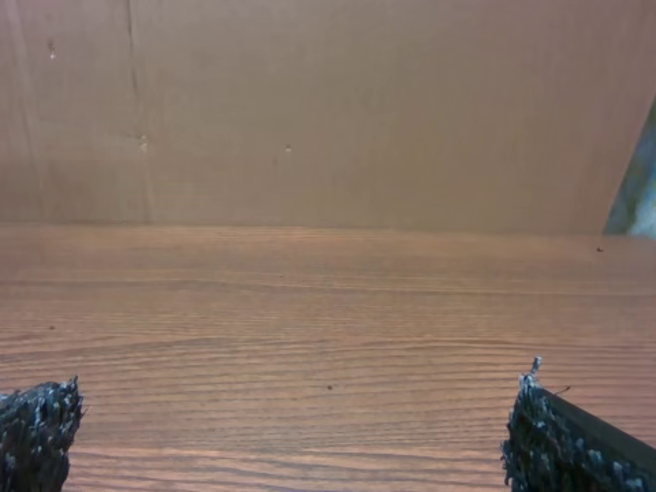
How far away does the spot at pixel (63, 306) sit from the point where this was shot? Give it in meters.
approximately 0.422 m

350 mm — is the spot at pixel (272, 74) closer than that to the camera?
no

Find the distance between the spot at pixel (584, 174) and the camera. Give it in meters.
approximately 0.631 m

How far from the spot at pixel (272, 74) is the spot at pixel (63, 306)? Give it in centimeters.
approximately 35.7 cm

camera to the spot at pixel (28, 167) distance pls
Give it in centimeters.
approximately 56.7 cm

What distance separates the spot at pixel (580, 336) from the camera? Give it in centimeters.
approximately 43.6 cm

